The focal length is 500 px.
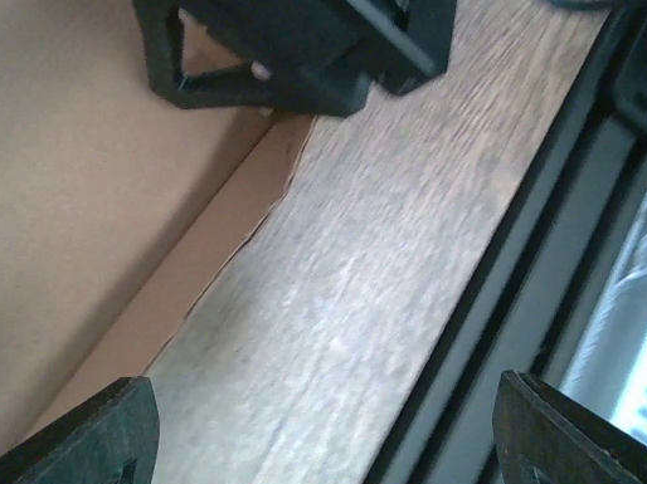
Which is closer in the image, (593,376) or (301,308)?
(301,308)

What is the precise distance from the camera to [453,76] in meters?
0.223

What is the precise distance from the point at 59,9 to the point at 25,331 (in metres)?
0.118

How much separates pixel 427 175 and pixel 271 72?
114 millimetres

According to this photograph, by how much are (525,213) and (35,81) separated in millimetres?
210

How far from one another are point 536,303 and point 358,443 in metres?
0.102

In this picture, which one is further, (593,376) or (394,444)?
(593,376)

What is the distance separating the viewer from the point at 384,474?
0.672 ft

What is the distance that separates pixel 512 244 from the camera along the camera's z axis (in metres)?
0.226

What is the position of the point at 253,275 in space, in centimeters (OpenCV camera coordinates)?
(-2.7, 1.3, 19.4)

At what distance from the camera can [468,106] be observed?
22.4cm

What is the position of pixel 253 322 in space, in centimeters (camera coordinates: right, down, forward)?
(-2.7, 3.1, 19.3)

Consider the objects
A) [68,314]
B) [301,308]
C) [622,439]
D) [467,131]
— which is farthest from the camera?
[467,131]

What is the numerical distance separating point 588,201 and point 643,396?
0.097m

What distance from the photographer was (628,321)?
0.237 meters

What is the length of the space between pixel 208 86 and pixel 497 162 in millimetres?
138

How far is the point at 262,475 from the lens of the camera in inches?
7.54

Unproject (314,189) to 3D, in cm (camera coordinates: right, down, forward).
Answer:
(-0.4, -2.2, 20.2)

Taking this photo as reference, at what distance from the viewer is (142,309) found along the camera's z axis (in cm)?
16.5

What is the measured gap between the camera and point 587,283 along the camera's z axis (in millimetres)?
232

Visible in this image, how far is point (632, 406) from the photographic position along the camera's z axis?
235mm

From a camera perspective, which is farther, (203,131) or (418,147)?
(418,147)

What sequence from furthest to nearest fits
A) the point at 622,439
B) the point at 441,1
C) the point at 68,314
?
the point at 68,314
the point at 441,1
the point at 622,439
